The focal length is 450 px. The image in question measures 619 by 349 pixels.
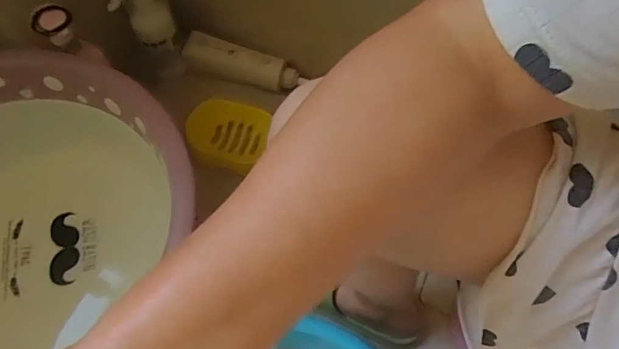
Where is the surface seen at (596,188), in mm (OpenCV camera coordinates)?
(176, 8, 278)

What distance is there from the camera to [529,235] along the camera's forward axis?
0.28 m

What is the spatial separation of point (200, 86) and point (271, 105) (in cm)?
14.7

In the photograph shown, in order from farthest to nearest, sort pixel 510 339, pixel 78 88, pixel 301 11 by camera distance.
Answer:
pixel 301 11, pixel 78 88, pixel 510 339

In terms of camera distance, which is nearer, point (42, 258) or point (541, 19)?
point (541, 19)

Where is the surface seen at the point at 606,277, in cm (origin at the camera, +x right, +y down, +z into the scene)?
(19.7, 6.8, 30.0)

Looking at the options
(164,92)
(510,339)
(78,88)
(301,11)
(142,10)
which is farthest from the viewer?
(164,92)

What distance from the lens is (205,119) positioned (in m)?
0.82

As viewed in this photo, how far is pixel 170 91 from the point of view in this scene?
0.92 meters

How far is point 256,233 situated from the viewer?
0.604 feet

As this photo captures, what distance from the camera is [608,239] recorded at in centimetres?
28.7

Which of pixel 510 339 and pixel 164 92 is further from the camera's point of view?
pixel 164 92

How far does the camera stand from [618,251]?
291 mm

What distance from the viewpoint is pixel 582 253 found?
0.949 feet

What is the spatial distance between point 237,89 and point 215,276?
742mm

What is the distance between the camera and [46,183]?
2.576ft

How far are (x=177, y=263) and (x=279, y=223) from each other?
0.04 m

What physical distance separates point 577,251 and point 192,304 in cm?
24.3

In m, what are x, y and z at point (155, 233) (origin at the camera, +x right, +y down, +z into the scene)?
(-0.246, 0.094, 0.721)

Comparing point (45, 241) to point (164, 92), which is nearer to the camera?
point (45, 241)

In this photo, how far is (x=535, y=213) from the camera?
0.28 metres

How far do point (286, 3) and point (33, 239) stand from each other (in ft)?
1.90

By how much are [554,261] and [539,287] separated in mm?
24
